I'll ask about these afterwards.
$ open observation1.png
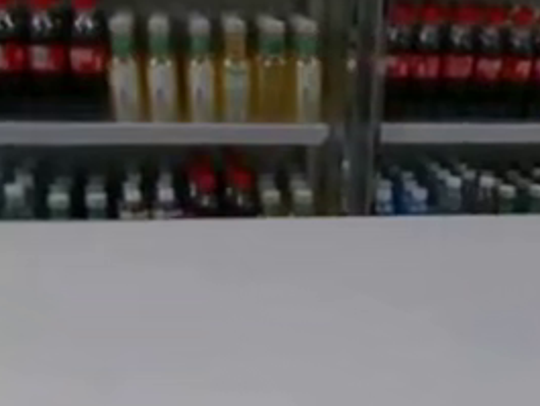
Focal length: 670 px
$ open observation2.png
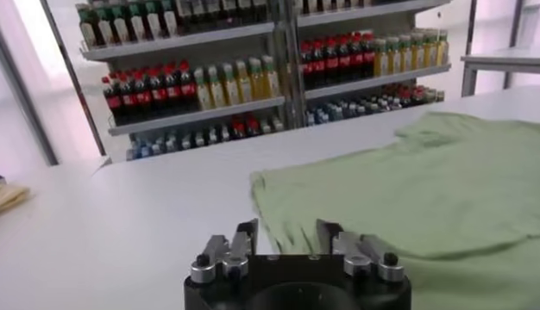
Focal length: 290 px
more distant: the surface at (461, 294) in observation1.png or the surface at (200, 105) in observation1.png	the surface at (200, 105) in observation1.png
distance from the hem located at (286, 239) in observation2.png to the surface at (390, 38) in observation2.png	1.6 metres
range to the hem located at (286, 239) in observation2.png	0.3 metres
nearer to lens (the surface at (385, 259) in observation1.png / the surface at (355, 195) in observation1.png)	the surface at (385, 259) in observation1.png
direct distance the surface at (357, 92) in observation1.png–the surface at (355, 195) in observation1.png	0.2 metres
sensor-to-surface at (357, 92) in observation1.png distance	1.3 metres
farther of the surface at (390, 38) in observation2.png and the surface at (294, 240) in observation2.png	the surface at (390, 38) in observation2.png
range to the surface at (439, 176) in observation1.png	1.6 metres
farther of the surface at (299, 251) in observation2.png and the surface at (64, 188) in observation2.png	the surface at (64, 188) in observation2.png
